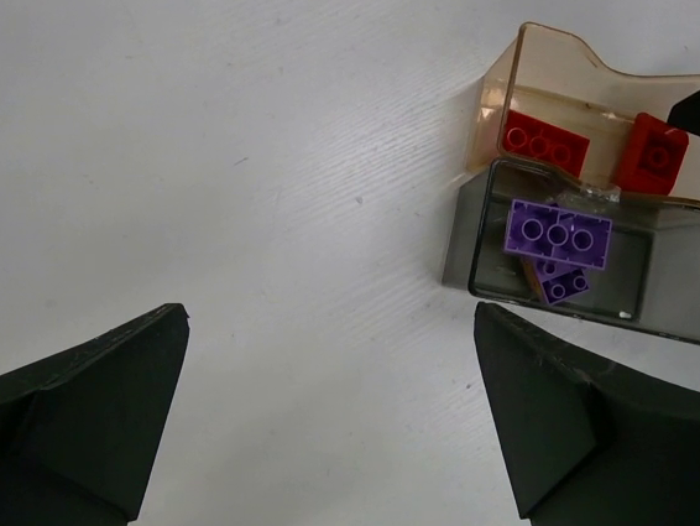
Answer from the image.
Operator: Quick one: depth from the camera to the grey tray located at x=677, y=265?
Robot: About 348 mm from the camera.
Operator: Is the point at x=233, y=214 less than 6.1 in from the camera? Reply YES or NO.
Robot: NO
